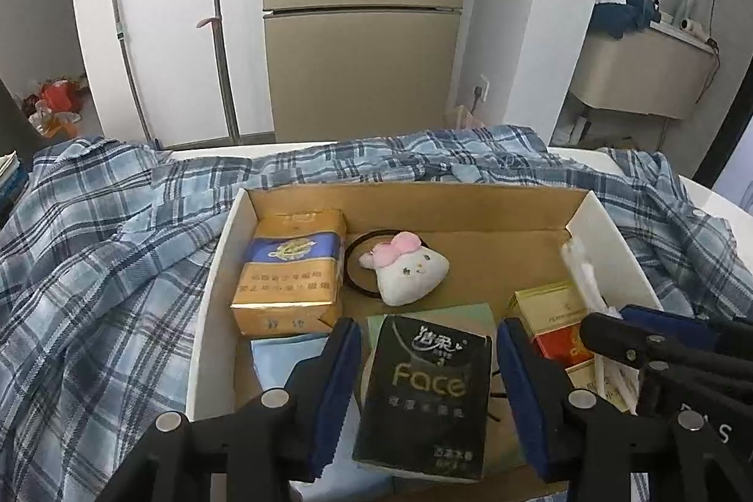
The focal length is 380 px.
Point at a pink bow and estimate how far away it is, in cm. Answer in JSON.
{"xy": [387, 254], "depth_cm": 20.7}
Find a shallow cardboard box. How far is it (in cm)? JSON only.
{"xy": [228, 245], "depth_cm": 18.0}
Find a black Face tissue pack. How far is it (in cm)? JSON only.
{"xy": [424, 397], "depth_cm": 13.0}
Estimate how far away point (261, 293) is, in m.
0.163
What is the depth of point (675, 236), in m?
0.250
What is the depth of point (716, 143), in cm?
150.1
